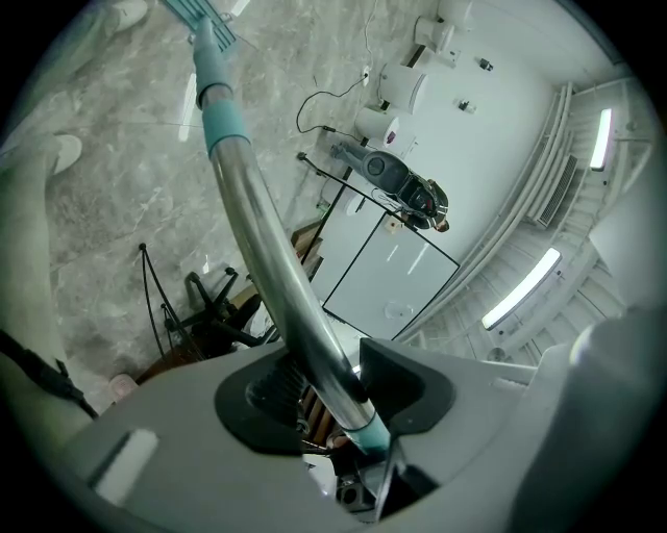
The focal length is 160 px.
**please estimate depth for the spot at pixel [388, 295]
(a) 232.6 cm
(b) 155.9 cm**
(b)

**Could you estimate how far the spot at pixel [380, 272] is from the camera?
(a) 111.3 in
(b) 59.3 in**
(b)

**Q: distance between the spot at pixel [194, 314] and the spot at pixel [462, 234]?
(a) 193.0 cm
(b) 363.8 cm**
(b)

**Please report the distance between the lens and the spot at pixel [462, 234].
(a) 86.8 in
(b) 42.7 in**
(a)

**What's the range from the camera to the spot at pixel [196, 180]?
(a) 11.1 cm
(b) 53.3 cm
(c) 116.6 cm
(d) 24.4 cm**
(b)

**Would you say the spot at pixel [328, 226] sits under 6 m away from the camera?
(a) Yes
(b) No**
(a)

